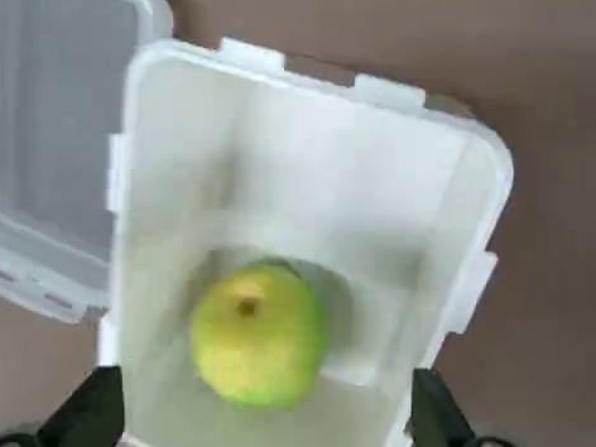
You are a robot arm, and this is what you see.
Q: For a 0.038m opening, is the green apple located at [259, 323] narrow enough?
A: no
